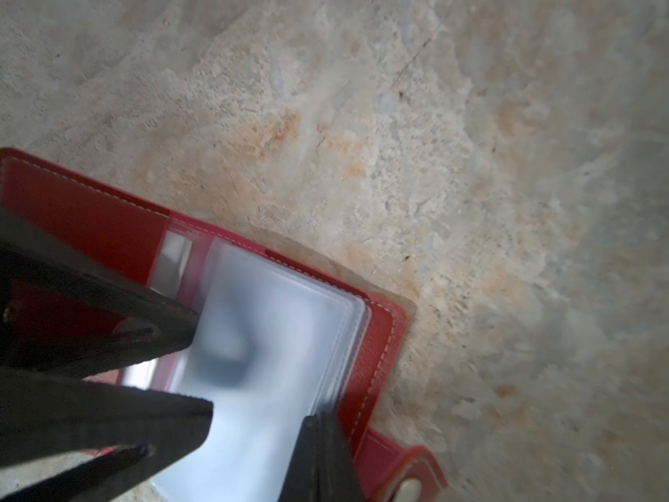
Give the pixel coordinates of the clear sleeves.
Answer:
(271, 347)

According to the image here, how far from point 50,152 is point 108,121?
4.9 cm

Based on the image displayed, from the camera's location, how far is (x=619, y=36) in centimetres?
9.1

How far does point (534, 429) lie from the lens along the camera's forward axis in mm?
85

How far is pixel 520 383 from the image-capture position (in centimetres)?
8.7

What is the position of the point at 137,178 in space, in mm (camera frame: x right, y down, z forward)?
(-99, -34, 139)

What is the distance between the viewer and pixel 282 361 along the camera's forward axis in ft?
0.346

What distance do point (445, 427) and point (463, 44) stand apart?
0.393 ft

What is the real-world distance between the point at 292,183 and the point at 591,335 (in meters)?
0.108

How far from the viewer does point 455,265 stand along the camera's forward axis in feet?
0.314

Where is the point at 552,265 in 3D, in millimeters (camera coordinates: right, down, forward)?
(65, 4, 89)

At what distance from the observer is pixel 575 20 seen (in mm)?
95

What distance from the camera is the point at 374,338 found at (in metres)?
0.098

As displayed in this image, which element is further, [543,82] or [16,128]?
[16,128]

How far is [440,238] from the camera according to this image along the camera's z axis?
98 millimetres

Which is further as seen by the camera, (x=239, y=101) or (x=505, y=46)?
(x=239, y=101)

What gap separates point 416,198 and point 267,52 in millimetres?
87

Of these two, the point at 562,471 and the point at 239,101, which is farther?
the point at 239,101
